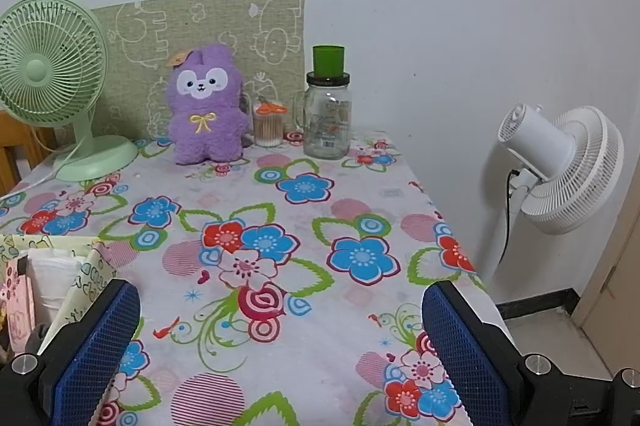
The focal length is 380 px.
On a mirror-reversed display of this view, which side of the purple plush toy would the white floor fan show up on, right or left?
Left
In a vertically flipped version of this photo, is the purple plush toy on the left or right?
Left
If we cropped this photo down to only its left half, would the white floor fan still be in it?
No
